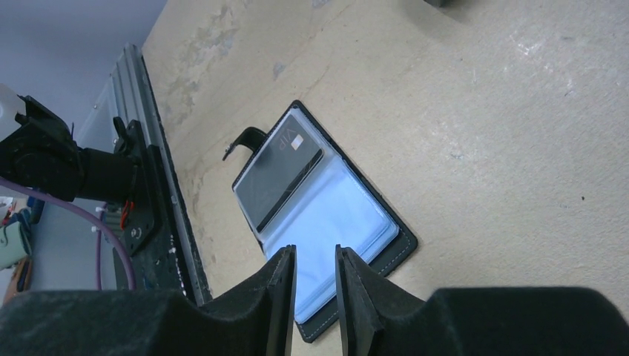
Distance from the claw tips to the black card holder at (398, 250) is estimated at 2.6in.
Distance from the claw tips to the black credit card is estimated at 4.6in.
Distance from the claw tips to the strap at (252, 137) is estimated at 6.5in.
